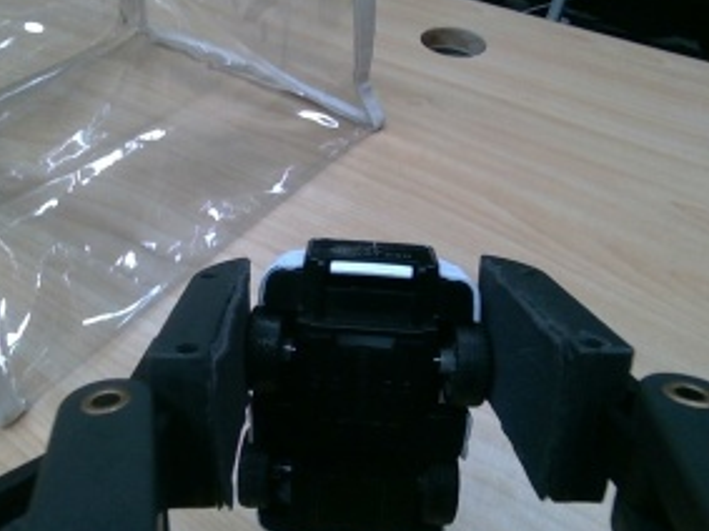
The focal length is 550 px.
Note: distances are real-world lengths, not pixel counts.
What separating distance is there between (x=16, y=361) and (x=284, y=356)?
0.532ft

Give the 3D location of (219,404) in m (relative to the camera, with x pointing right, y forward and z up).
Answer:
(-0.018, 0.073, -0.019)

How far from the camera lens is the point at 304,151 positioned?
304mm

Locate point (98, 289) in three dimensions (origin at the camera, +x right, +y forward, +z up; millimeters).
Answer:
(-111, 228, -10)

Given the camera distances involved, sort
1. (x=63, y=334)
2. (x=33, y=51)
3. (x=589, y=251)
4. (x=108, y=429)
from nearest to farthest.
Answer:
(x=108, y=429) → (x=63, y=334) → (x=589, y=251) → (x=33, y=51)

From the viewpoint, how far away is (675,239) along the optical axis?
0.924ft

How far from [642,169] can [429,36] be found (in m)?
0.192

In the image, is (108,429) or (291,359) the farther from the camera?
(291,359)

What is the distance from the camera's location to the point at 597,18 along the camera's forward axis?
75.03 inches

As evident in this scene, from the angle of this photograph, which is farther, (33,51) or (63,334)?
(33,51)

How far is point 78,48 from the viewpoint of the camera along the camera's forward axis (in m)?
0.361

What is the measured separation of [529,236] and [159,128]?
0.696ft

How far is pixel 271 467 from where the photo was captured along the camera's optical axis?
0.097 metres

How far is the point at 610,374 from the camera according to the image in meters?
0.073

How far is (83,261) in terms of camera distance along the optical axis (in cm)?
23.8

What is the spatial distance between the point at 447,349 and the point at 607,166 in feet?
0.865

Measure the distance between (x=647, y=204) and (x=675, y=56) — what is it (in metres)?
0.191

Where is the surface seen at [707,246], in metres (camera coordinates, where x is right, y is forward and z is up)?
(0.175, 0.280, 0.009)

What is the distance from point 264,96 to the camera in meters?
0.338

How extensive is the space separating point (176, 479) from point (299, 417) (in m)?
0.027

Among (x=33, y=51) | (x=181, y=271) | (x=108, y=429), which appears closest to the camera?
(x=108, y=429)

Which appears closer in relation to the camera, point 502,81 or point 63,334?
point 63,334

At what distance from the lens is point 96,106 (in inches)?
12.47
